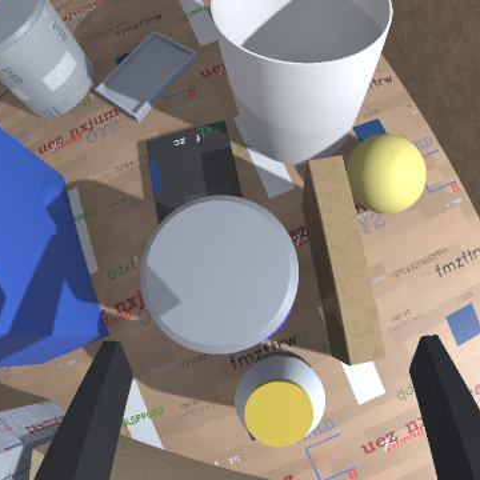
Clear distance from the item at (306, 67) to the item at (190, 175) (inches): 0.5 inches
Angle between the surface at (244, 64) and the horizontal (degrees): 89 deg
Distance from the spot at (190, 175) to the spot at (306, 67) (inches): 5.6 inches
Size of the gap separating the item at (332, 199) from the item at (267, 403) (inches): 0.6 inches
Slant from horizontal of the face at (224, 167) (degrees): 0 deg
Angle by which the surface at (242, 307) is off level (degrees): 0 deg
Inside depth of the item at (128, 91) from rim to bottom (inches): 0.3 inches
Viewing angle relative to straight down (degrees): 15 deg
